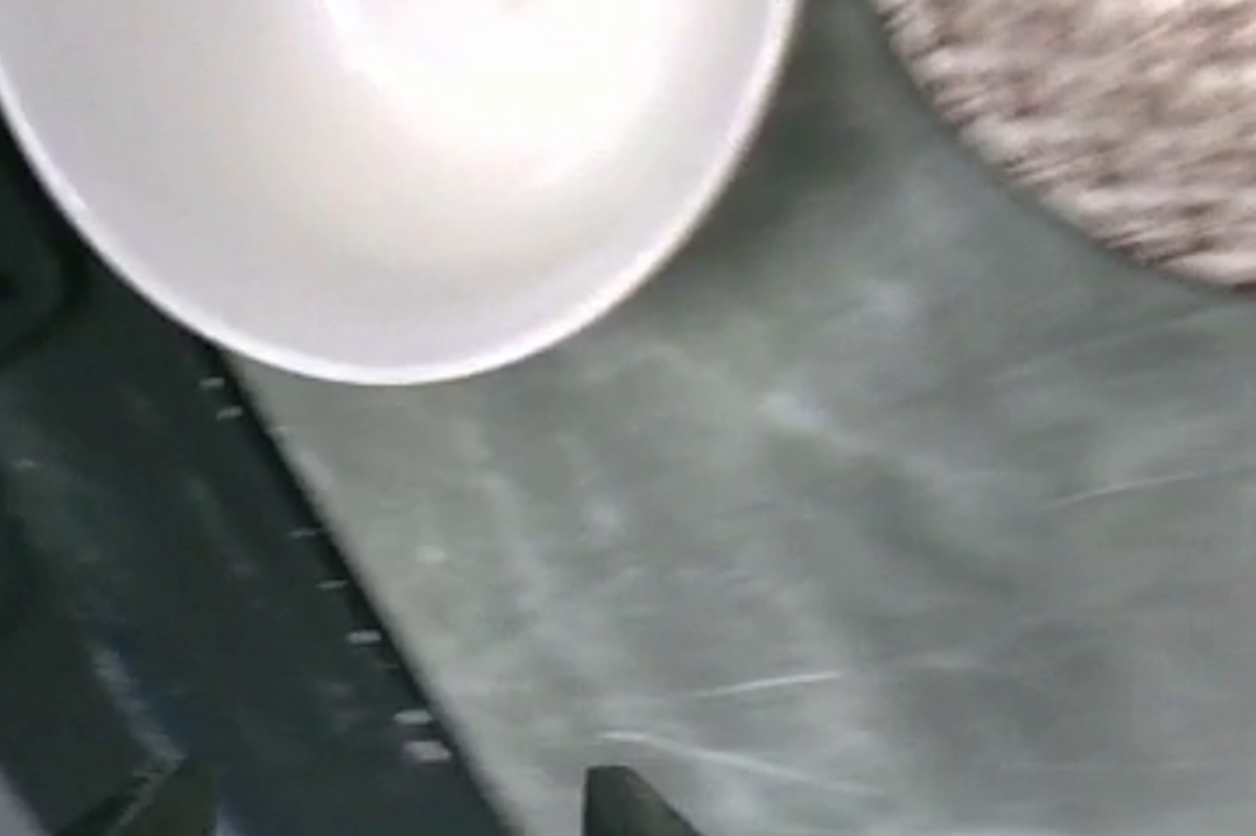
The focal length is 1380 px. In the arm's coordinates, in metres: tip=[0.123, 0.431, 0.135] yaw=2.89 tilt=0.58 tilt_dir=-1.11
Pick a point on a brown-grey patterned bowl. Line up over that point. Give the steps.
Brown-grey patterned bowl: pixel (1226, 19)
Where the gripper would land: (678, 465)
Error right in the picture ≈ 0.069 m
Error up in the picture ≈ 0.076 m
Picture right, in the arm's axes = (cos(yaw), sin(yaw)) = (cos(2.89), sin(2.89)) = (-0.969, 0.249)
Picture up, in the arm's axes = (-sin(yaw), cos(yaw)) = (-0.249, -0.969)
Move = error right × picture right + error up × picture up = 0.069 × (-0.969, 0.249) + 0.076 × (-0.249, -0.969) = (-0.086, -0.056) m
Target = tip + move = (0.123, 0.431) + (-0.086, -0.056) = (0.037, 0.375) m
Length of the move = √((-0.086)² + (-0.056)²) = 0.103 m
Lined up to begin with (within 0.02 m)? 0.103 ≥ 0.02, so no
